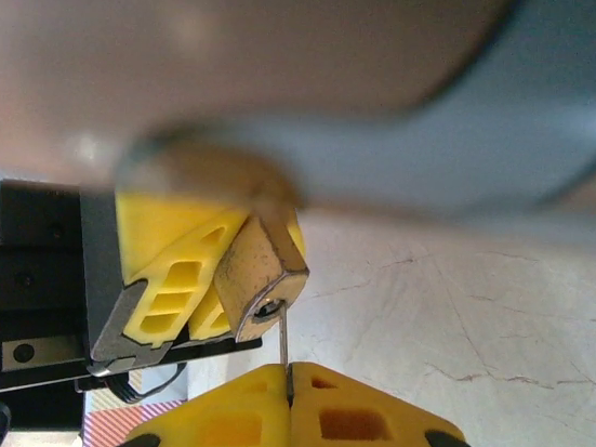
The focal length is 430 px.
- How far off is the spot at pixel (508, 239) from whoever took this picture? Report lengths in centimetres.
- 14.6 centimetres.
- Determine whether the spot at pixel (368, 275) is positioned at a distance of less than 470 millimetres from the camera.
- Yes.
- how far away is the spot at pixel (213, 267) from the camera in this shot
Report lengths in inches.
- 4.5 inches.
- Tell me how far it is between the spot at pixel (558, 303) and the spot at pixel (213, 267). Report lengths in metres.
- 0.103 metres.
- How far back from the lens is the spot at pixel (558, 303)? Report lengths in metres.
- 0.129 metres.
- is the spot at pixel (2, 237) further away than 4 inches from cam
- Yes.
